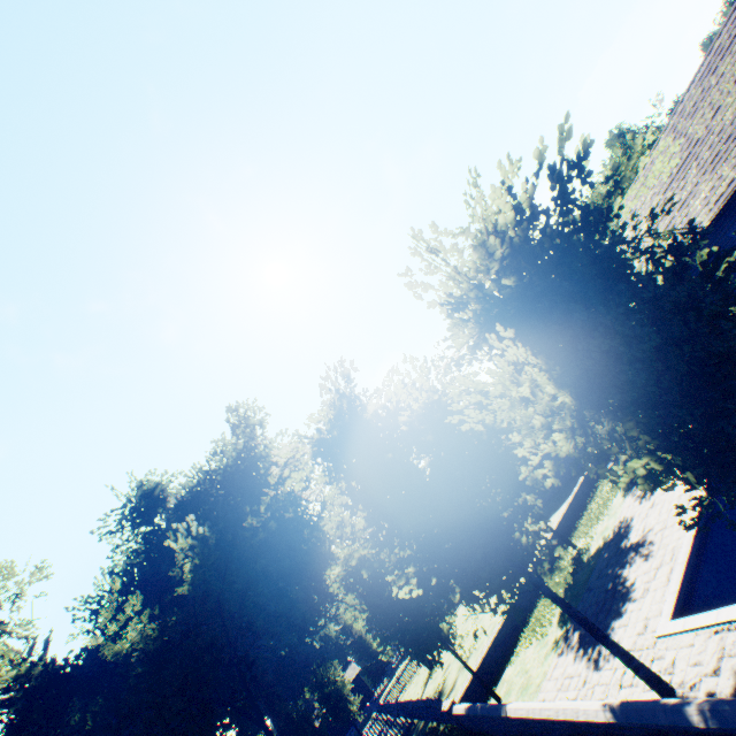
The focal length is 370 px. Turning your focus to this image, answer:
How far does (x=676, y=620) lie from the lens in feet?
24.1

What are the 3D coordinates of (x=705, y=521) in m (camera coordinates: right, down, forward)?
(8.41, 3.82, 9.16)

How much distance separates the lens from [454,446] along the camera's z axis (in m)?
7.64

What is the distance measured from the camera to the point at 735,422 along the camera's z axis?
2564mm

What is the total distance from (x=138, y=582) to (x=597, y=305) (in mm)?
46578

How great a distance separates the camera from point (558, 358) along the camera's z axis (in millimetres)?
4367

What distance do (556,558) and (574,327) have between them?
1920 cm

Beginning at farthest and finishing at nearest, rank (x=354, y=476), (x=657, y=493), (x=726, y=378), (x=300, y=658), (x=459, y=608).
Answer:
(x=300, y=658)
(x=459, y=608)
(x=657, y=493)
(x=354, y=476)
(x=726, y=378)

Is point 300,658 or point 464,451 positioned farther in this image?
point 300,658

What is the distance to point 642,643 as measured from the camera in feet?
26.1

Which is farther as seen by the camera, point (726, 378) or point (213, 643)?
point (213, 643)

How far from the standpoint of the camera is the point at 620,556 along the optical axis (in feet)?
39.0

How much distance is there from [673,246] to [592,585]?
13127 millimetres

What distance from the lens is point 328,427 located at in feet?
28.6

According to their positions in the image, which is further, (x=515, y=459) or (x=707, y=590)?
(x=707, y=590)

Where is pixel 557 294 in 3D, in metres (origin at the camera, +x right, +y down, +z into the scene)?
(1.81, -0.70, 3.51)

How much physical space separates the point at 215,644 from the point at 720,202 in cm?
3682

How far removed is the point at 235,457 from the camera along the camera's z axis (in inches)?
1690

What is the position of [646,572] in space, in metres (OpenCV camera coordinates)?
(7.38, 5.40, 9.74)

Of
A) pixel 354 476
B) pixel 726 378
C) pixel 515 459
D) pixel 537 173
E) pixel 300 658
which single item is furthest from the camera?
pixel 300 658

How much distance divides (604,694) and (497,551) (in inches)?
161

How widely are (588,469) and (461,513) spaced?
4421mm

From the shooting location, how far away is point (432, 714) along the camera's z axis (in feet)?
58.8
